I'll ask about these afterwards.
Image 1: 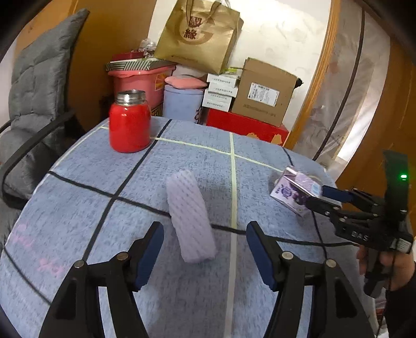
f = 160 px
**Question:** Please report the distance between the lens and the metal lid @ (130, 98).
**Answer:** It's 21.6 centimeters away.

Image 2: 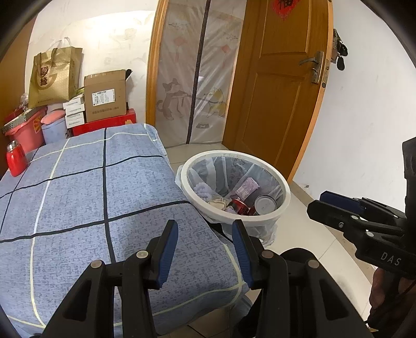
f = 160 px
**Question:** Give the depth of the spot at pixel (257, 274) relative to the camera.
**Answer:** The depth is 6.7 centimeters.

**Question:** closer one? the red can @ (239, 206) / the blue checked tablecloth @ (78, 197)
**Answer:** The blue checked tablecloth, by the look of it.

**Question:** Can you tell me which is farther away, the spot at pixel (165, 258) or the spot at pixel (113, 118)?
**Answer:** The spot at pixel (113, 118) is farther.

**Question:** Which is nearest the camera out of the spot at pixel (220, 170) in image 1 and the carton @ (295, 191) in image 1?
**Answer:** The closer one is the carton @ (295, 191) in image 1.

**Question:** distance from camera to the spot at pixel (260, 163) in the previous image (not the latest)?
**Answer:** The spot at pixel (260, 163) in the previous image (not the latest) sits about 31.4 centimeters away.

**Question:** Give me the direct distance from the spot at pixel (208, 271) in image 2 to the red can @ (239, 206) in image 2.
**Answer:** Close to 19.5 centimeters.

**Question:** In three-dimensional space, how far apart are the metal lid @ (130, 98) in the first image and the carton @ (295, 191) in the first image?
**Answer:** Roughly 29.7 centimeters.

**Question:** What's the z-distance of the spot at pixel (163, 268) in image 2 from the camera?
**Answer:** Its depth is about 7.6 centimeters.

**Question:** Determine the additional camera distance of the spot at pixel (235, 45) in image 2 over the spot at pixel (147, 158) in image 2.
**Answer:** My estimate is 73.9 centimeters.

